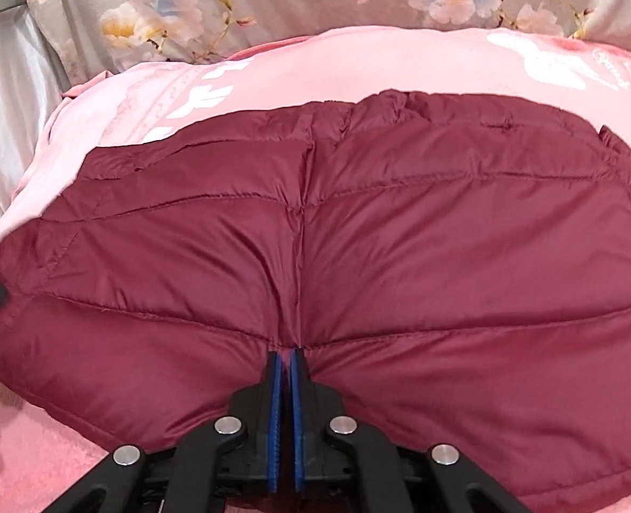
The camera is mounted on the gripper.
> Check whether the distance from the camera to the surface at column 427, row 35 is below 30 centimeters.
nope
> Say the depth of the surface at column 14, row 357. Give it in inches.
It's roughly 4.5 inches from the lens.
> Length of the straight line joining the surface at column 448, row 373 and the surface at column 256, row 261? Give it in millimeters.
I'd say 92 millimeters.
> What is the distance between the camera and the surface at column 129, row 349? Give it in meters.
It's 0.118 meters away.
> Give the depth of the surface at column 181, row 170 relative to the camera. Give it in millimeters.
I'd estimate 193 millimeters.
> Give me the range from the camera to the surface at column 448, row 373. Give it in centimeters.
The camera is 10.2 centimeters from the surface at column 448, row 373.
